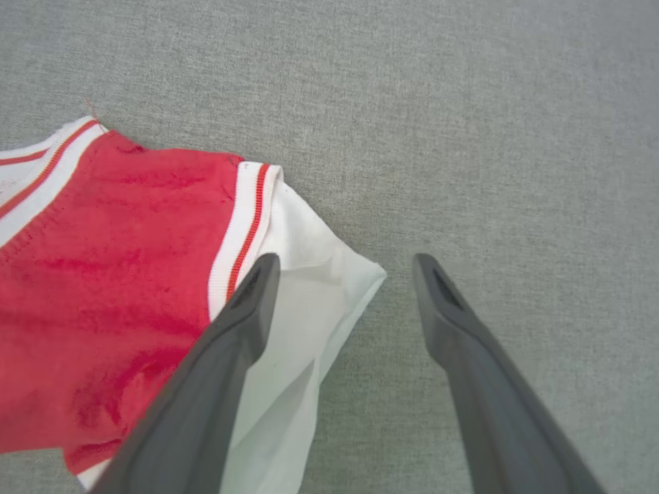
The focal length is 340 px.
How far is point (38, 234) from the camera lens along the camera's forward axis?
0.133 metres

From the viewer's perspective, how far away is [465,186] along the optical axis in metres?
0.172

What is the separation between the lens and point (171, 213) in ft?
0.468

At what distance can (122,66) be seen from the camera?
6.21 inches

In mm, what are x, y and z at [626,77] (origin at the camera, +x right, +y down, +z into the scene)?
(194, -111, 202)

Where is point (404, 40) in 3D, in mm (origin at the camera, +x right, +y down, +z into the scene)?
(42, -115, 181)

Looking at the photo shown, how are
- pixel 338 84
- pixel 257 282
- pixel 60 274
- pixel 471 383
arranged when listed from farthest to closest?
1. pixel 338 84
2. pixel 60 274
3. pixel 257 282
4. pixel 471 383

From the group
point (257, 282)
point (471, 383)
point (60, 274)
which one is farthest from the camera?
point (60, 274)

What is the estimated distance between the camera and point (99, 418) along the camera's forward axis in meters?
0.123

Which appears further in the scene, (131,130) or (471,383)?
(131,130)

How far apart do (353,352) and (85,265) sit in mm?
118

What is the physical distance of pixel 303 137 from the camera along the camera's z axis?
0.163 meters

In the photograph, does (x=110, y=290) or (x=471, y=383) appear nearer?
(x=471, y=383)

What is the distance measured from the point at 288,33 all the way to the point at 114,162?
10.7 cm

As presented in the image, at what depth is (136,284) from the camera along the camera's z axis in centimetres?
13.7

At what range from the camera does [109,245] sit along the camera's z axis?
0.450 ft

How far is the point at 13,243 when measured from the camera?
0.131 metres

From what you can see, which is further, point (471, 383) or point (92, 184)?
point (92, 184)

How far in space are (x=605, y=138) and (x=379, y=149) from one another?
5.71 inches

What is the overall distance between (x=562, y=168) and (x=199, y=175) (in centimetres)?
19.3

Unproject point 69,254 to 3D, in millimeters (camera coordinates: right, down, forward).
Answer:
(-104, 3, 134)

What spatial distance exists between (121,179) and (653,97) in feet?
1.040

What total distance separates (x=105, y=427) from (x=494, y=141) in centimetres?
22.1
